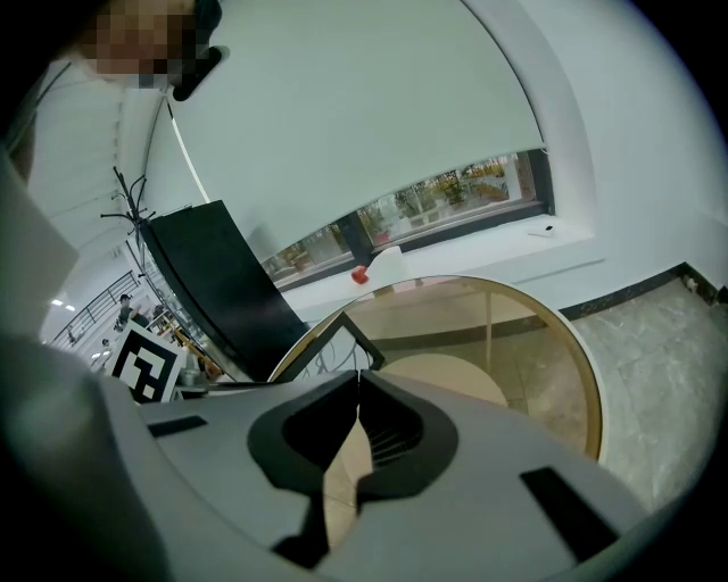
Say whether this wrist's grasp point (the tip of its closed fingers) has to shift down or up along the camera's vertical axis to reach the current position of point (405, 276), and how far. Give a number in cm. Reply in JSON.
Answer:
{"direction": "up", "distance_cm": 10.3}

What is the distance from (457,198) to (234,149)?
1.195 m

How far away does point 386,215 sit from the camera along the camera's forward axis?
0.865 meters

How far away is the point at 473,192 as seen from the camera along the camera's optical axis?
679 millimetres

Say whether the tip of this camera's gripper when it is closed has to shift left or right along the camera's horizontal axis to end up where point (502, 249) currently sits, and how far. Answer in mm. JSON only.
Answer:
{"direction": "right", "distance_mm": 482}

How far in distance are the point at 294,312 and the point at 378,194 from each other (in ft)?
2.331

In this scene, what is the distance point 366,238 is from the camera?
0.880m

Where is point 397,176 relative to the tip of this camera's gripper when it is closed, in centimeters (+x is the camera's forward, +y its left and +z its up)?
(45.6, -14.0, 47.2)

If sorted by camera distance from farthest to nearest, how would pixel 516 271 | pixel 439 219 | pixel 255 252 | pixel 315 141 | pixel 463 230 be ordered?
pixel 255 252
pixel 439 219
pixel 463 230
pixel 315 141
pixel 516 271

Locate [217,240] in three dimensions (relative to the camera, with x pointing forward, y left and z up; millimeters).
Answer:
(592, 608, 211)

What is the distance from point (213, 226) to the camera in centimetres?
57.8

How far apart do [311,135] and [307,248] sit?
0.736 meters

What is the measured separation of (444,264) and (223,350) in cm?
90.2

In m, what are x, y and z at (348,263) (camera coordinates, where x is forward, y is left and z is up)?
(0.959, 0.072, 0.152)

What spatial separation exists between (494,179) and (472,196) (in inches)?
5.35

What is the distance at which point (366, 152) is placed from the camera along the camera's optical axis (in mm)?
543

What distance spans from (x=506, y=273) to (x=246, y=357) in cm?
99.9

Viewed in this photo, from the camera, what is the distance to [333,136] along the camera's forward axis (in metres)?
0.535

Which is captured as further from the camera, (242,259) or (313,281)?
(313,281)

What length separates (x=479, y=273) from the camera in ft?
1.578

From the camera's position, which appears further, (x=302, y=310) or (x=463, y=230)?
(x=302, y=310)

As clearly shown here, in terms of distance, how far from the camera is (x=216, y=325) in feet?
1.745

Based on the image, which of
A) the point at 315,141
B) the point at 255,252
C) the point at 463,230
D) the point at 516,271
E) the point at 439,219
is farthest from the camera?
the point at 255,252

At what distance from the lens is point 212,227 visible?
0.574 metres

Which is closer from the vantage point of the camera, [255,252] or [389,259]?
[389,259]

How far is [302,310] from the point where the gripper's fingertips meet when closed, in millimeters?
819

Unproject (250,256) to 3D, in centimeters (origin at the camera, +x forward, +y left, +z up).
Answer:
(73.2, 52.6, 16.1)
